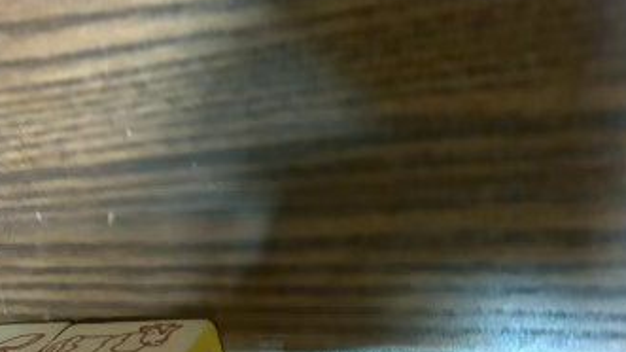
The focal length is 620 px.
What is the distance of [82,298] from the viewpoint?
0.11 metres

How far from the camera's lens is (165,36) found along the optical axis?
9.3 centimetres

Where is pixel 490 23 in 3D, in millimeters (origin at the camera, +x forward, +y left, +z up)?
(84, -22, 19)

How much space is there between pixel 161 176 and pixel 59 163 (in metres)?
0.02

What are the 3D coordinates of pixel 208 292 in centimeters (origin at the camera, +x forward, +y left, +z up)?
(10.5, 1.8, -2.0)

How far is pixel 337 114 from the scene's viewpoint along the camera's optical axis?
92 millimetres

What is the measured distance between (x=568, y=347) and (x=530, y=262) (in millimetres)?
15

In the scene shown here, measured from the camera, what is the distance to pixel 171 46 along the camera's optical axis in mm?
93

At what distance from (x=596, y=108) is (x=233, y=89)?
4.9 centimetres

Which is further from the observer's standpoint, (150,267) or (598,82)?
(150,267)

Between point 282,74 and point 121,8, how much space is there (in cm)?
2.7

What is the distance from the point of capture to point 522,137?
88 millimetres

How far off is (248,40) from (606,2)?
0.150ft

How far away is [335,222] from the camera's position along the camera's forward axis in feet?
0.32

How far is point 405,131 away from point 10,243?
0.251ft

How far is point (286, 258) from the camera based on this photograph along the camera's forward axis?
100 millimetres

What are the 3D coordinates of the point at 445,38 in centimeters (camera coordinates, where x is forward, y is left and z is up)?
(8.6, -1.7, 1.8)

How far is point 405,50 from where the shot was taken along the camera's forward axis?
8.7 cm

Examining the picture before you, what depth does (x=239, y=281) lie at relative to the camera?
103 mm

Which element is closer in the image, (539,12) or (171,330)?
(539,12)
